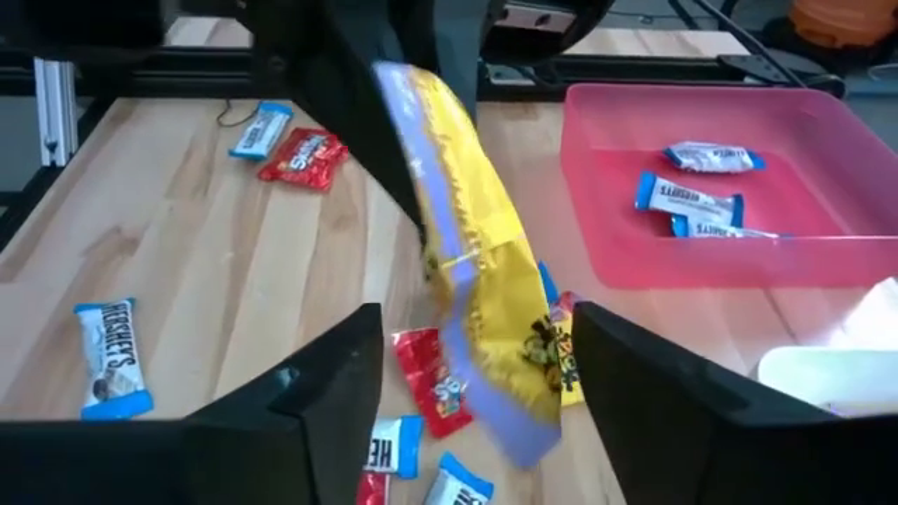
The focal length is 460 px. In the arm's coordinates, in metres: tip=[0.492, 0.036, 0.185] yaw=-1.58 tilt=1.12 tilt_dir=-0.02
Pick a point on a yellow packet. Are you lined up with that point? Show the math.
Yellow packet: at (484, 274)
Going straight down, the gripper lands at: (490, 327)
Gap right in the image ≈ -0.003 m
Gap up in the image ≈ 0.001 m
Image right, in the arm's axes = (cos(yaw), sin(yaw)) = (cos(-1.58), sin(-1.58)) = (-0.009, -1.000)
Image up, in the arm's axes = (-sin(yaw), cos(yaw)) = (1.000, -0.009)
Move = gap right × image right + gap up × image up = -0.003 × (-0.009, -1.000) + 0.001 × (1.000, -0.009) = (0.001, 0.003) m
New position = tip + move = (0.492, 0.036) + (0.001, 0.003) = (0.493, 0.039) m
Length of the move = √(0.001² + 0.003²) = 0.003 m
Lined up (within 0.02 m)? 0.003 < 0.02, so yes
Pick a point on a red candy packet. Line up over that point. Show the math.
Red candy packet: at (435, 386)
Going straight down, the gripper lands at: (490, 327)
Gap right in the image ≈ -0.014 m
Gap up in the image ≈ 0.071 m (as if seen from straight overhead; perspective puts the point's pixel below the landing spot)
Image right, in the arm's axes = (cos(yaw), sin(yaw)) = (cos(-1.58), sin(-1.58)) = (-0.009, -1.000)
Image up, in the arm's axes = (-sin(yaw), cos(yaw)) = (1.000, -0.009)
Move = gap right × image right + gap up × image up = -0.014 × (-0.009, -1.000) + 0.071 × (1.000, -0.009) = (0.071, 0.013) m
New position = tip + move = (0.492, 0.036) + (0.071, 0.013) = (0.563, 0.049) m
Length of the move = √(0.071² + 0.013²) = 0.072 m
Lined up before moving (within 0.02 m)? 0.072 ≥ 0.02, so no
